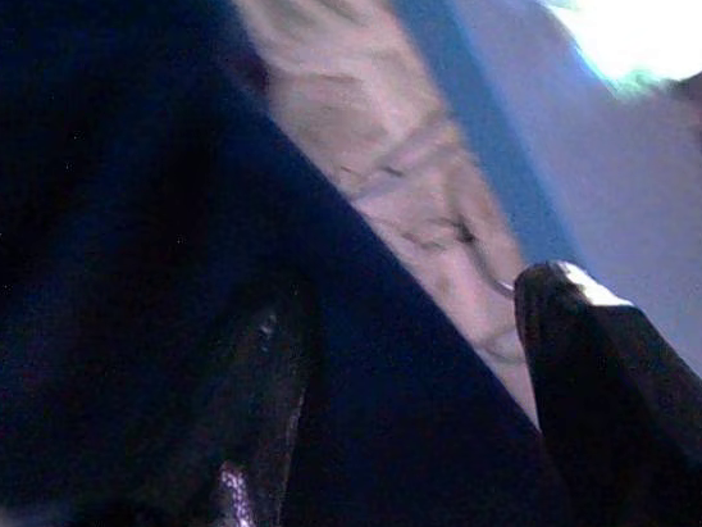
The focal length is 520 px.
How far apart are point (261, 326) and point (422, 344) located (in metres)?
0.033

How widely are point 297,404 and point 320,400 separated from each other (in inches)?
0.50

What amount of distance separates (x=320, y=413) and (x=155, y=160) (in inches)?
2.30

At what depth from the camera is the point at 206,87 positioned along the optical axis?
0.105 m

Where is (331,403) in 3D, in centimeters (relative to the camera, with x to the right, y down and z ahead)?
(-0.4, 2.5, 9.4)

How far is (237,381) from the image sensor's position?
0.066 m

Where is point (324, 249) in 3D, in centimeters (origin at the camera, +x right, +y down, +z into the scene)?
(-0.5, -0.3, 9.9)

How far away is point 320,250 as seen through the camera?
9.9 cm

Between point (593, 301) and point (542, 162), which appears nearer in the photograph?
point (593, 301)

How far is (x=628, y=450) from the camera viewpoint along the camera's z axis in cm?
6.2

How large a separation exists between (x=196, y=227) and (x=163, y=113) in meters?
0.024

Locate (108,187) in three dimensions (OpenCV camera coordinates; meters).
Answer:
(-0.046, -0.014, 0.100)

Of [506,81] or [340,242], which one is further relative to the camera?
[506,81]

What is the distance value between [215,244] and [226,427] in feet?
0.153

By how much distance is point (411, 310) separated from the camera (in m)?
0.097

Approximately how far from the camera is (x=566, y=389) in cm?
7.6

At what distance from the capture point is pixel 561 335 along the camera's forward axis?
0.260 ft

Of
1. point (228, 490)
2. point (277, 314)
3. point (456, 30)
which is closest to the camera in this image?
point (228, 490)

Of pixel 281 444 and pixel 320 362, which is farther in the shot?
pixel 320 362

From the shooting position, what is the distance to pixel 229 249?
0.330 feet

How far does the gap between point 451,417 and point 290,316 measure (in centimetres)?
3.4

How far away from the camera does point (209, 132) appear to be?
105 millimetres

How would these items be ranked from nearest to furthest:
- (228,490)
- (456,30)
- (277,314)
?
1. (228,490)
2. (277,314)
3. (456,30)
